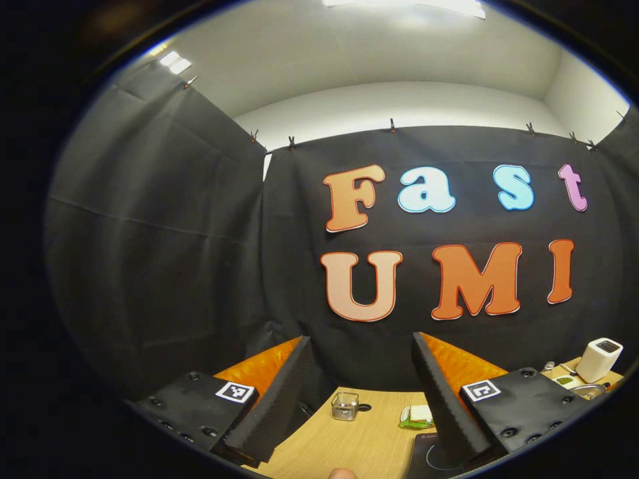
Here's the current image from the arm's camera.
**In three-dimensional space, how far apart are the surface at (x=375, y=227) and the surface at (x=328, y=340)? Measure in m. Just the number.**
0.555

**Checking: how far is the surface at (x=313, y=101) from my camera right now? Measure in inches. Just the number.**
80.9

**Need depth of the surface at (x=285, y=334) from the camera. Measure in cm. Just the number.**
86.0

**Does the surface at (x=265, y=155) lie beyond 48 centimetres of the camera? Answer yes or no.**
yes

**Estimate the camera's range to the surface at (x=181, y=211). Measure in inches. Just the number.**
23.7

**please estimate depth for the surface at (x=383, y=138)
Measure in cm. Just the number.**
88.6

